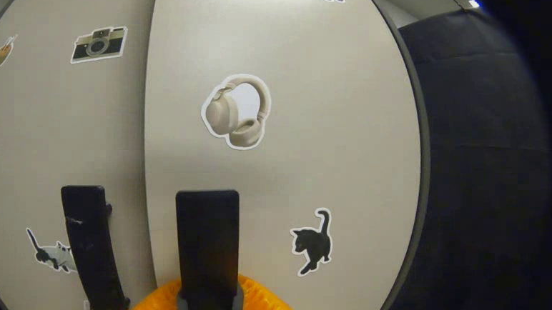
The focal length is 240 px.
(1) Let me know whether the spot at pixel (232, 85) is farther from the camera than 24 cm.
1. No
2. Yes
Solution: 1. No
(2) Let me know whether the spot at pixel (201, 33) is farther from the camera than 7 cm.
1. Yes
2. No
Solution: 1. Yes
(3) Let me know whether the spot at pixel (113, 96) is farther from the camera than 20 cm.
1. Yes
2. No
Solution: 2. No
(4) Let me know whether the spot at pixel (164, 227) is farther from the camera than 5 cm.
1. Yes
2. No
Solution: 1. Yes
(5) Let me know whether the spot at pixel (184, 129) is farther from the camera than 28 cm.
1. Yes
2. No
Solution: 2. No
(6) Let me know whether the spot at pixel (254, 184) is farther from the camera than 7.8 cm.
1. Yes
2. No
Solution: 1. Yes
